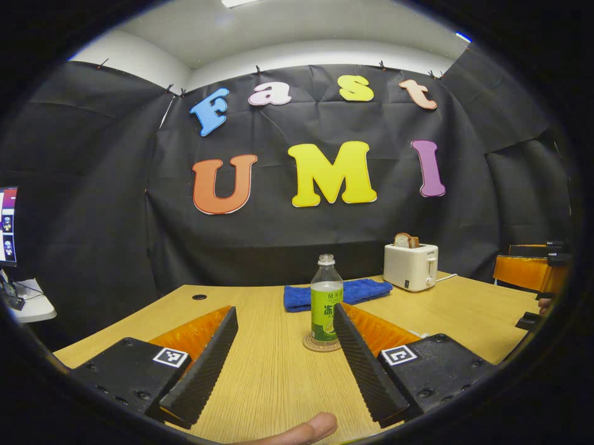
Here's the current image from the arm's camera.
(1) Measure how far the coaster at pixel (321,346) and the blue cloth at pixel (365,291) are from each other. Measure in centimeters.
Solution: Roughly 27.7 cm.
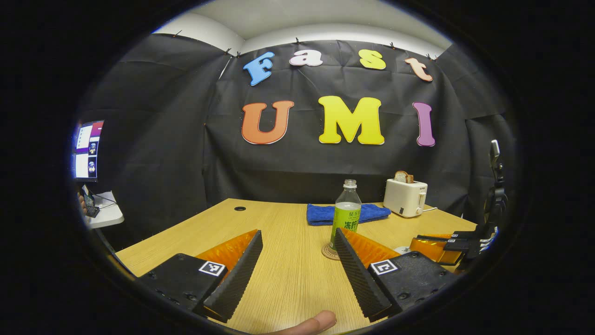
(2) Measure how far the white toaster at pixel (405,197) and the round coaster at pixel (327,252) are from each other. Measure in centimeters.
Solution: Roughly 40.8 cm.
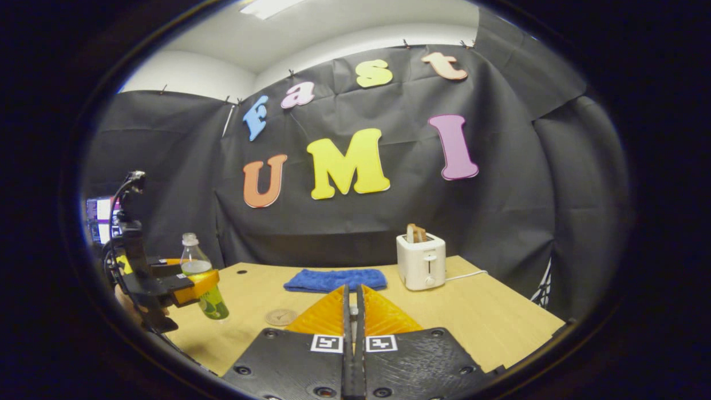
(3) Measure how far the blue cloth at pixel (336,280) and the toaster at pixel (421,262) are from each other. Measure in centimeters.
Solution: Roughly 29.1 cm.
